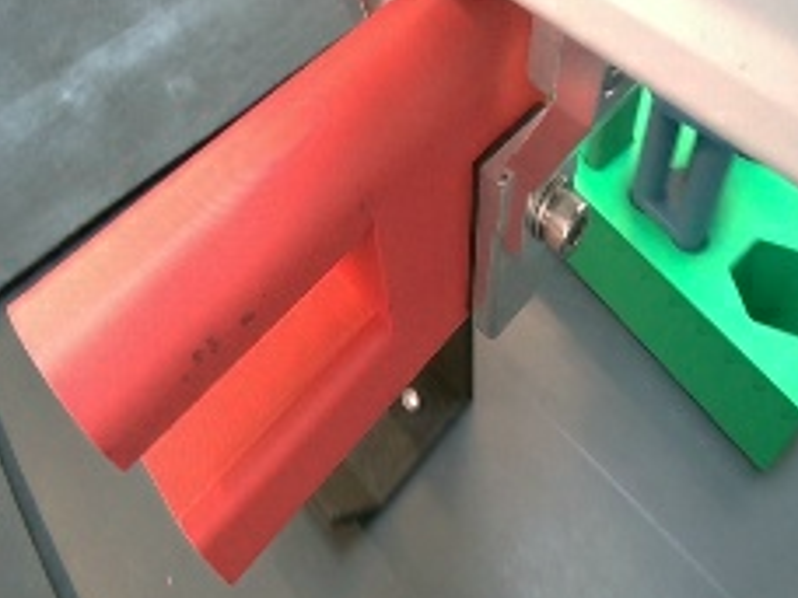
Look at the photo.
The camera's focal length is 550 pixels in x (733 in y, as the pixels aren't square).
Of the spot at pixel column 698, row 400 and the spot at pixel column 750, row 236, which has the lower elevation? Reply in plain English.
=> The spot at pixel column 698, row 400 is lower.
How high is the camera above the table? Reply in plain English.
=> The camera is at 29 centimeters.
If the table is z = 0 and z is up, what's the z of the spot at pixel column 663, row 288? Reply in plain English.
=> It's 4 centimeters up.
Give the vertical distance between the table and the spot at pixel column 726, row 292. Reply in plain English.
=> It's 5 centimeters up.
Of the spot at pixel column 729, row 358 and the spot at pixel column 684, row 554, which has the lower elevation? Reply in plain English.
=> It's the spot at pixel column 684, row 554.
